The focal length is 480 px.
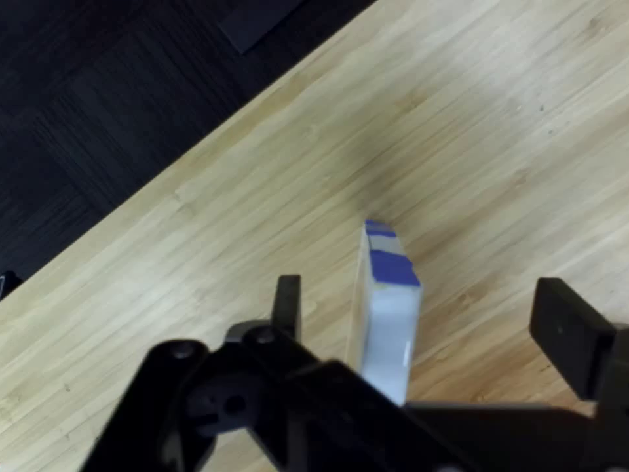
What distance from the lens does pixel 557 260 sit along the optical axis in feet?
0.693

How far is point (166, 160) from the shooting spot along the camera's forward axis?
1.047 m

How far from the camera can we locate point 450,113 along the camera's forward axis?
200 millimetres

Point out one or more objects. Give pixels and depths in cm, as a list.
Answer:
- book (393, 328): 13.9 cm

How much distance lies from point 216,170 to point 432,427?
0.156m

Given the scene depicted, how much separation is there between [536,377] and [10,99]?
1.169m

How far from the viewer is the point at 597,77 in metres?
0.193

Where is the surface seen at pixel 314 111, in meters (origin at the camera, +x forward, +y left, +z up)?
(0.203, 0.000, 0.052)

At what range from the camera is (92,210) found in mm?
1090

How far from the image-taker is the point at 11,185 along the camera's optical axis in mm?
1092

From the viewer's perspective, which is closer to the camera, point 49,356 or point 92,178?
point 49,356

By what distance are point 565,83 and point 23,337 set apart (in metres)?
0.272

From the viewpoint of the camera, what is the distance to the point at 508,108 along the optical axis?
0.649 ft

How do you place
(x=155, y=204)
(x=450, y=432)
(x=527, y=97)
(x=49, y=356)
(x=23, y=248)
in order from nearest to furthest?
(x=450, y=432), (x=527, y=97), (x=155, y=204), (x=49, y=356), (x=23, y=248)

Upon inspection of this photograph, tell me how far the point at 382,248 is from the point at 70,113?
1.061 m

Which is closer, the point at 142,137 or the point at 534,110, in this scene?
the point at 534,110

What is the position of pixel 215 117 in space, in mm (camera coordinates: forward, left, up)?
(1019, 206, 248)

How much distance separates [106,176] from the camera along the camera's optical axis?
42.09 inches
